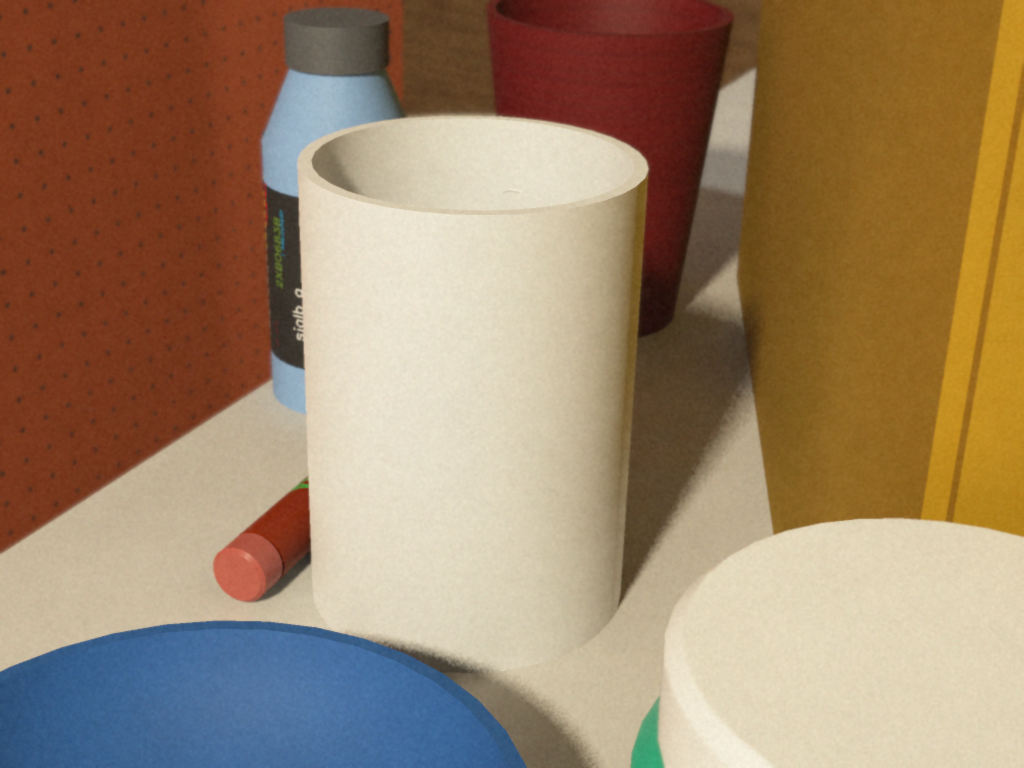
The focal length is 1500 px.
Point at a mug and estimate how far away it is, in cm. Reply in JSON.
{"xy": [469, 382], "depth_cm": 30.8}
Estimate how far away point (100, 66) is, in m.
0.748
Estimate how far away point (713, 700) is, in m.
0.162
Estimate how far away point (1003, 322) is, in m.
0.196
